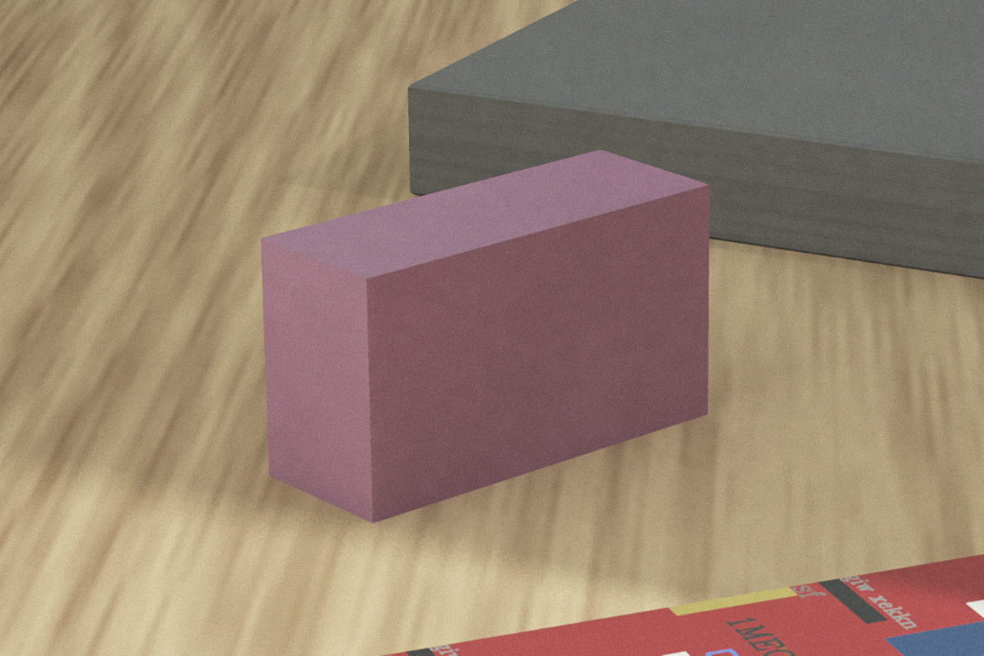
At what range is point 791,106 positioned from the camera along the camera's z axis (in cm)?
84.8

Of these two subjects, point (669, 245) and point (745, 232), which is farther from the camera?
point (745, 232)

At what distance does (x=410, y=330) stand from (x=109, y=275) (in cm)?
16.1

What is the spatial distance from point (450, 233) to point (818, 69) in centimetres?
20.5

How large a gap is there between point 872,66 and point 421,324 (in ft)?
0.75

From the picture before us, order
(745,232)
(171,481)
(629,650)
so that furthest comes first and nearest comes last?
1. (745,232)
2. (171,481)
3. (629,650)

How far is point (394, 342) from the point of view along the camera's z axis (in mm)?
680

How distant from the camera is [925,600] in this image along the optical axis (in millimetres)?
624

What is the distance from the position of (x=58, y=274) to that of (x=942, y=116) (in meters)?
0.20

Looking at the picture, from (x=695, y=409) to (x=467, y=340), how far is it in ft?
0.21

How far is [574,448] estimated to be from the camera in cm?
71.7

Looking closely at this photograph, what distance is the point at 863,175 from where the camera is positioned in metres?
0.82

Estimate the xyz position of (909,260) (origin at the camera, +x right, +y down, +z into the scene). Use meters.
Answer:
(0.093, -0.015, 0.822)

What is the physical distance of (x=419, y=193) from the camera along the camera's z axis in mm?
878

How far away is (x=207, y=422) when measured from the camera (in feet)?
2.42

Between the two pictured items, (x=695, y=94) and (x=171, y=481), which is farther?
(x=695, y=94)

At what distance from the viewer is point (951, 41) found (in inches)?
35.43

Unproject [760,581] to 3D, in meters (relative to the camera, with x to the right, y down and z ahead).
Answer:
(0.048, 0.045, 0.660)

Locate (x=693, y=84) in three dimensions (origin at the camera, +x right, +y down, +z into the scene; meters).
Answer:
(0.047, -0.057, 0.867)

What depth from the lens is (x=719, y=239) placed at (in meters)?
0.84

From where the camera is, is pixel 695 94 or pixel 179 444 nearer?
pixel 179 444

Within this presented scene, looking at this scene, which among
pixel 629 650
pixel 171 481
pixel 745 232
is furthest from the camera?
pixel 745 232

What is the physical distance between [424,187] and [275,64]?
128mm
